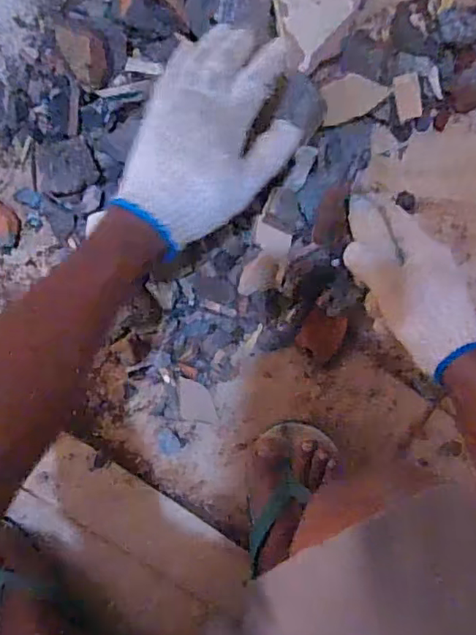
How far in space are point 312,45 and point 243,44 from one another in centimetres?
13.7

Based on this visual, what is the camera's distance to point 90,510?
1.908 feet

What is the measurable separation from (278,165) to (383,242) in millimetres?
141

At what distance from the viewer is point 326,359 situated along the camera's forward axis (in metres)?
0.61

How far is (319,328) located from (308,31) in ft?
0.94

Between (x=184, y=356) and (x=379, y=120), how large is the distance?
0.31 meters

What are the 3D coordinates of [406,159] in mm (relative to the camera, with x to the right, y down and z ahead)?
(173, -160, 622)

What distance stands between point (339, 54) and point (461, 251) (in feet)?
0.79

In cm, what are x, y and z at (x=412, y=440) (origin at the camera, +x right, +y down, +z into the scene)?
(19.3, 14.2, 62.2)

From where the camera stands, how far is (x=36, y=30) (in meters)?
0.56

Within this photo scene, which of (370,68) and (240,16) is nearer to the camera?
(240,16)

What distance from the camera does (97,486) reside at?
58.2 cm

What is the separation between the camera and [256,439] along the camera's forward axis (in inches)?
23.77

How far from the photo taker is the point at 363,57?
60.1 cm

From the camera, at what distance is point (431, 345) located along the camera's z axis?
19.13 inches

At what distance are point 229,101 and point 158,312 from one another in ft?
0.72

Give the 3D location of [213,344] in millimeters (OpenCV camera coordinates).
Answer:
(-28, 33, 593)

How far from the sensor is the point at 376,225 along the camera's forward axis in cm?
55.5

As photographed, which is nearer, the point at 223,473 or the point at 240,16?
the point at 240,16

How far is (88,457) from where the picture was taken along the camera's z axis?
57.9cm

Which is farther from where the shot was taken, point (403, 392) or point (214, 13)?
point (403, 392)
